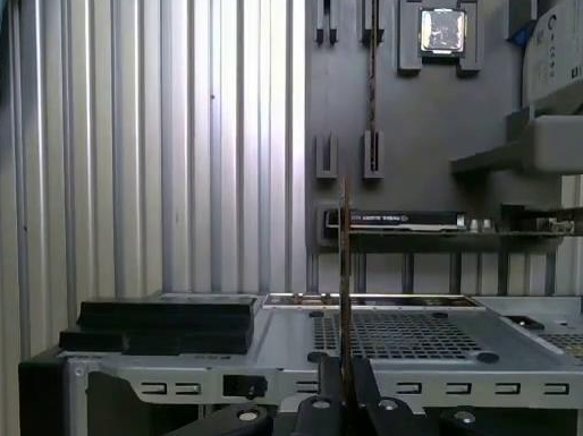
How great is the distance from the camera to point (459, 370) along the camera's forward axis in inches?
7.60

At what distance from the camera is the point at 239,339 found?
214mm

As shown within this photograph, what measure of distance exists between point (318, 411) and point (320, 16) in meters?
0.308

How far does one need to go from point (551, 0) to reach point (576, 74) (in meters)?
0.066

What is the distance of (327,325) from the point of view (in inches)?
10.50

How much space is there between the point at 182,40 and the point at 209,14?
30 millimetres

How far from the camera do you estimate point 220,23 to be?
362mm

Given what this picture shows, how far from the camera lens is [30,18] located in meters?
0.368

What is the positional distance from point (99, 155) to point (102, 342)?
197 millimetres

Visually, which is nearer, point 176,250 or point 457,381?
point 457,381

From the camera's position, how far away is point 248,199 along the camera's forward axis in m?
0.363

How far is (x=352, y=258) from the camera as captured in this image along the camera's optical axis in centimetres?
36.1

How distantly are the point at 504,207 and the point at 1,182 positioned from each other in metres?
0.402

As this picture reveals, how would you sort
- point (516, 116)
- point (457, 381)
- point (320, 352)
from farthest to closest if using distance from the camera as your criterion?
point (516, 116)
point (320, 352)
point (457, 381)

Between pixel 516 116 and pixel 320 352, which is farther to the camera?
pixel 516 116

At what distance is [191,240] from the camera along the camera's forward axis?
1.199ft

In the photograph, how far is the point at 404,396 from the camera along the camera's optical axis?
0.192 meters

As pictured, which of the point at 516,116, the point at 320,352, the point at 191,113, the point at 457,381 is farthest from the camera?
the point at 191,113

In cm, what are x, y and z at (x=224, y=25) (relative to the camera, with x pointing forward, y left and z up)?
(36.2, 5.3, 15.3)

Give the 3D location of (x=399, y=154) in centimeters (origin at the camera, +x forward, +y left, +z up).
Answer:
(35.1, -8.5, 5.0)

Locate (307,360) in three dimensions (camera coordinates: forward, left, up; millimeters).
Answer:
(207, -8, -67)

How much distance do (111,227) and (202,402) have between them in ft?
0.702

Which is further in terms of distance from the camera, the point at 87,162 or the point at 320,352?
the point at 87,162
